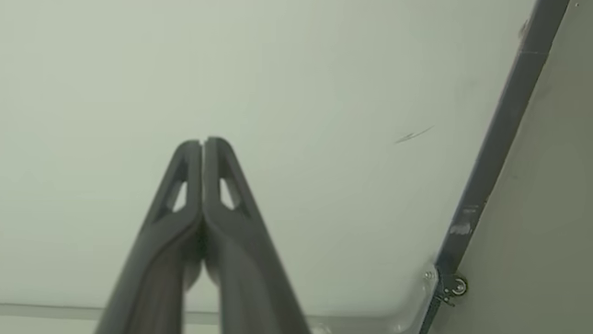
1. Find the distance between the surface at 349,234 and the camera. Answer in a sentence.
It's 1.024 m away.
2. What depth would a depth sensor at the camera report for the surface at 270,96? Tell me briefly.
Close to 0.810 m.
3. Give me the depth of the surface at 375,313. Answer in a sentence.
The surface at 375,313 sits about 1.174 m away.
